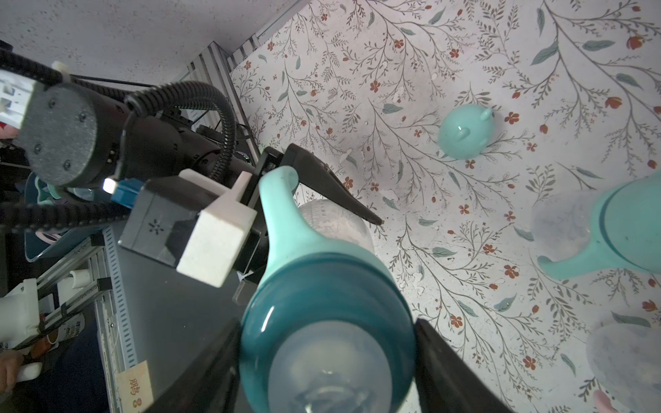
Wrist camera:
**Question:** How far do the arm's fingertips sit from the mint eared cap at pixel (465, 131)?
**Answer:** 30.5 cm

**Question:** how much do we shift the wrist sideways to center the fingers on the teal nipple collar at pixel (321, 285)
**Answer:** left 0.3 cm

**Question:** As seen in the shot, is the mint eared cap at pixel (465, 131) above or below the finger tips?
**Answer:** above

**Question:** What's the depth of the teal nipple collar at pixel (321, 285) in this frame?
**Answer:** 7.8 cm

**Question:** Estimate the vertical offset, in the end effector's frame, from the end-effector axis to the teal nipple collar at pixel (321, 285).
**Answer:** up 2.9 cm

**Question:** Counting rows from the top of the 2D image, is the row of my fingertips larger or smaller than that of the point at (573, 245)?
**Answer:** larger

